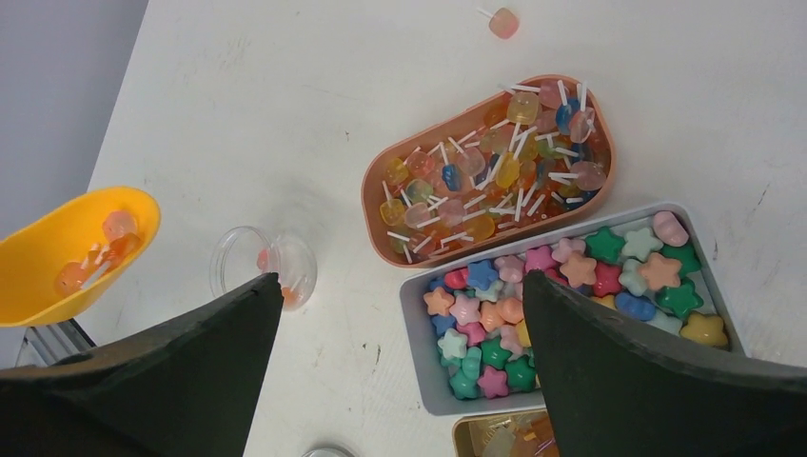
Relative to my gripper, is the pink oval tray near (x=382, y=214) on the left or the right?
Left.

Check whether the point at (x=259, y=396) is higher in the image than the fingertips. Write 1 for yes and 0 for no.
0.

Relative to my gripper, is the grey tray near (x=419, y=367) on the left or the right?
Right.

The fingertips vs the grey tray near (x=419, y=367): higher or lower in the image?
Higher.

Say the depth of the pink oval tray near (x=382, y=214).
About 350 millimetres.

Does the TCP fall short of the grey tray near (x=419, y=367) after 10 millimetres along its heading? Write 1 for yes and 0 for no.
1

